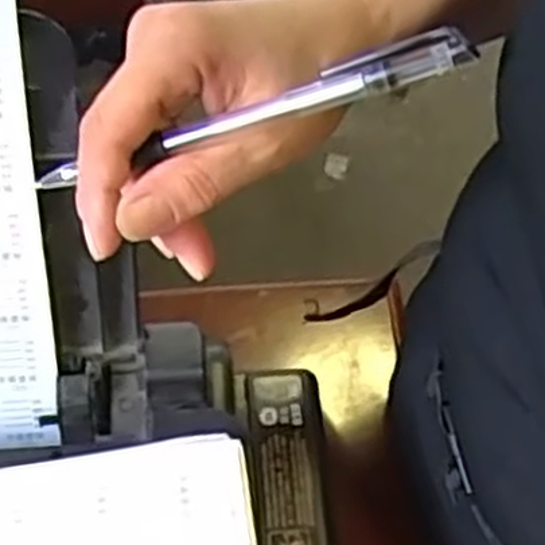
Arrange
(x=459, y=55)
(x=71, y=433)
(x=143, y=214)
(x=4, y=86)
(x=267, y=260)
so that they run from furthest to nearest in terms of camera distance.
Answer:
(x=267, y=260) → (x=71, y=433) → (x=4, y=86) → (x=143, y=214) → (x=459, y=55)

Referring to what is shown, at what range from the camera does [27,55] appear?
42.1cm

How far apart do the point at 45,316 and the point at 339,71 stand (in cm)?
22.9

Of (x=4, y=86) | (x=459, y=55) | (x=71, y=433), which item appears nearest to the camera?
(x=459, y=55)

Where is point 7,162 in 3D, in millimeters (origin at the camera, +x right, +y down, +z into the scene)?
(-118, -49, 433)

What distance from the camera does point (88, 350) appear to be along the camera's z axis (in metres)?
0.500

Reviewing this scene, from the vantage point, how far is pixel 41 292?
472 mm

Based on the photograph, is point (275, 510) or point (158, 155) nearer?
point (158, 155)

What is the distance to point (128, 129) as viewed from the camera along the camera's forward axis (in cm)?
32.2

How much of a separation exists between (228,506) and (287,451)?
94 millimetres

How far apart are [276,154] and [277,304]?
12.75 inches

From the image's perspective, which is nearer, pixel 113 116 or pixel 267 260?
pixel 113 116

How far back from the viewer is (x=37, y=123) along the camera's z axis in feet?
1.419

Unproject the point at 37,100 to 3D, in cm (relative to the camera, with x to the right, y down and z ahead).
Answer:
(-10.5, -7.7, 43.0)

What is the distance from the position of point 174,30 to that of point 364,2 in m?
0.082

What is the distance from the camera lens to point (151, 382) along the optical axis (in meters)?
0.483

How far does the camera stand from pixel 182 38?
1.063 feet

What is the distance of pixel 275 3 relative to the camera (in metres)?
0.355

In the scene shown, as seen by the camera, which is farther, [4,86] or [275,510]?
[275,510]

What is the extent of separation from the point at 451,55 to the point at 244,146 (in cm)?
7.8

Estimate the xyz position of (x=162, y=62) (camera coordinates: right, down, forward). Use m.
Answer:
(-0.037, -0.070, 0.323)

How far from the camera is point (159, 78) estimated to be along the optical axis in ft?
1.059

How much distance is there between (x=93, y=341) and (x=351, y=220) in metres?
0.226
